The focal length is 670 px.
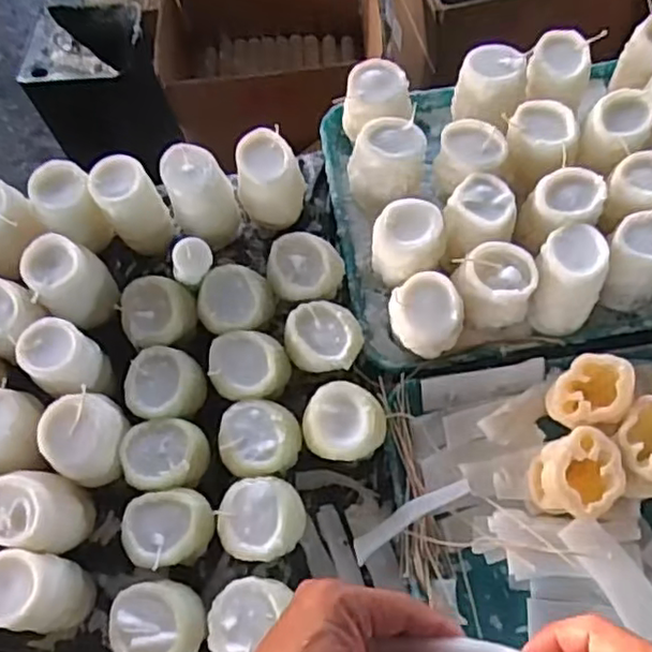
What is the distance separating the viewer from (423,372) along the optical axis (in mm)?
677

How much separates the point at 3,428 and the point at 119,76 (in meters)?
0.969

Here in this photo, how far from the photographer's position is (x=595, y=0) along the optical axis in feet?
3.747

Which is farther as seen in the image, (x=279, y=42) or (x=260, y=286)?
(x=279, y=42)

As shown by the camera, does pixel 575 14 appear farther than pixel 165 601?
Yes

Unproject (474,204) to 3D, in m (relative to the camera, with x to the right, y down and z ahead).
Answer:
(0.146, -0.120, 0.655)

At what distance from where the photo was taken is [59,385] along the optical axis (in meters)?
0.610

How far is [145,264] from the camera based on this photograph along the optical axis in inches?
30.03

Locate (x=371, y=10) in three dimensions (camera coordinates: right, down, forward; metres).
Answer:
(0.081, -0.564, 1.191)

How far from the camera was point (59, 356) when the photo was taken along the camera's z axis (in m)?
0.608

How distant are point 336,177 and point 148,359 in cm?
30.1

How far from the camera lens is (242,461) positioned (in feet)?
1.990

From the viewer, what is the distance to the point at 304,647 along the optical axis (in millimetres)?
320

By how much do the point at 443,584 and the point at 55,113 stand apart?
1280 millimetres

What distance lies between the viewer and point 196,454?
614 millimetres

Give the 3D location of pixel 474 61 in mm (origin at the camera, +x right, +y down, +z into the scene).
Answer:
(160, -285, 719)

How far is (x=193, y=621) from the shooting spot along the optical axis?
0.561m

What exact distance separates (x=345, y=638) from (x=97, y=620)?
1.244ft

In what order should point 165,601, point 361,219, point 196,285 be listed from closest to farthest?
1. point 165,601
2. point 196,285
3. point 361,219

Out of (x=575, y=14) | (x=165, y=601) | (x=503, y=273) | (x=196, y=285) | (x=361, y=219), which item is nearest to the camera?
(x=165, y=601)

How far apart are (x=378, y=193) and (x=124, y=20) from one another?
1.025 m

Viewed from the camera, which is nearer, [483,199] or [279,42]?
[483,199]

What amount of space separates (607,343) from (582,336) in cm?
2.5
